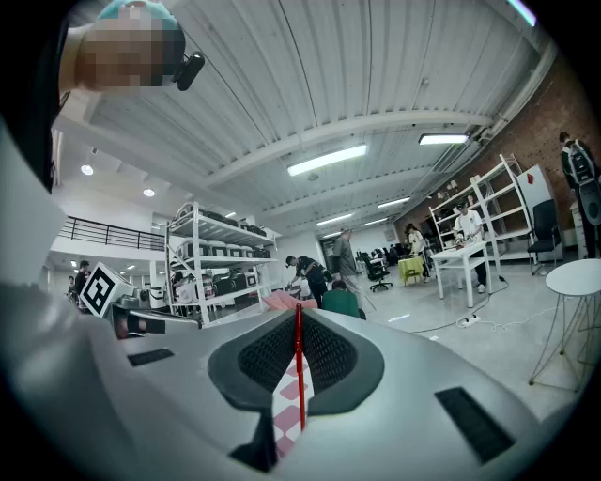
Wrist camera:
Question: ok so point (203, 125) and point (415, 319), which one is further away from the camera in this shot
Answer: Point (415, 319)

Question: ok so point (369, 162) and point (242, 153), which one is further away from the camera in this shot
Answer: Point (369, 162)

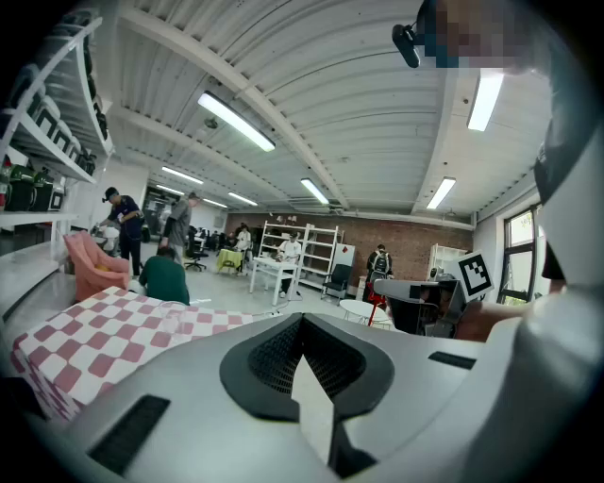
Question: ok so point (312, 156) and point (211, 186), which one is further away from the camera in this shot
Answer: Point (211, 186)

Question: ok so point (383, 211) and point (193, 331), which one is further away from the camera in this shot
Answer: Point (383, 211)

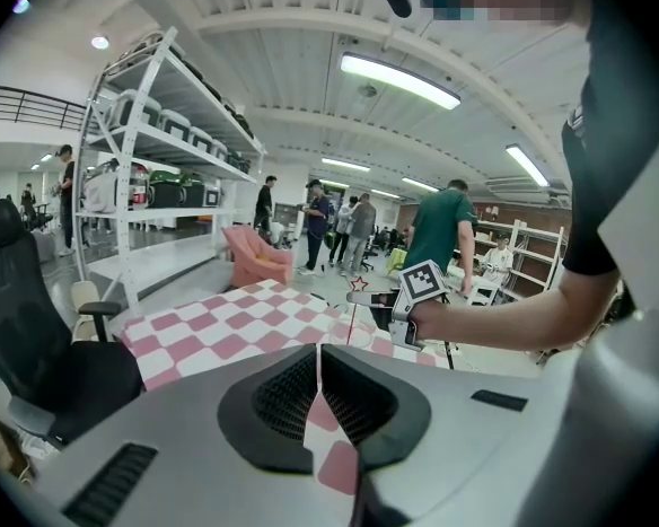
Question: ok so point (225, 167) and point (293, 173), which one is further away from the camera in this shot
Answer: Point (293, 173)

Question: ok so point (242, 352) and point (309, 122), which one is further away from the camera in this shot
Answer: Point (309, 122)

